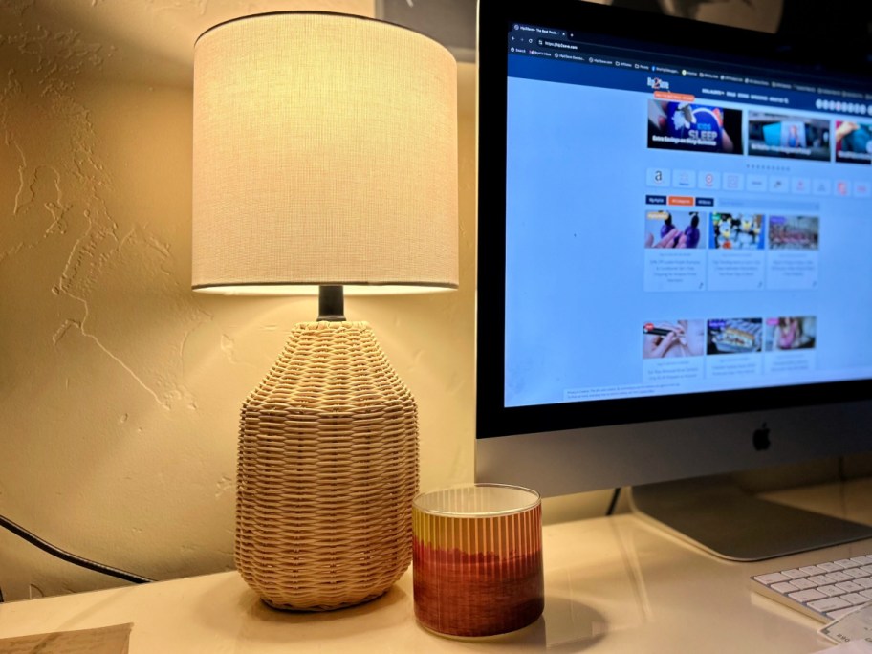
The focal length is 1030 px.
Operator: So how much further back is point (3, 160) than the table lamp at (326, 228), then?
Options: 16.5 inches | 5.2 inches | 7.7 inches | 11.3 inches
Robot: 5.2 inches
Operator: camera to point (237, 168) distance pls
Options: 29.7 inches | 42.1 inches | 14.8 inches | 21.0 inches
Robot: 29.7 inches
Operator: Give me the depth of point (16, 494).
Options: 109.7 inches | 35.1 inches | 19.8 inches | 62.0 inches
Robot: 35.1 inches
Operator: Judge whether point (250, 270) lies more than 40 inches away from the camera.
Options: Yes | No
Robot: No
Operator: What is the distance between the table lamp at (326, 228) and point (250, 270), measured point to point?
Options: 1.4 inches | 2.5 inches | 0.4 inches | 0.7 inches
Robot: 2.5 inches
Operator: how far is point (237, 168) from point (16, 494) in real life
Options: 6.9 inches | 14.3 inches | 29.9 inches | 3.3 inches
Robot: 14.3 inches
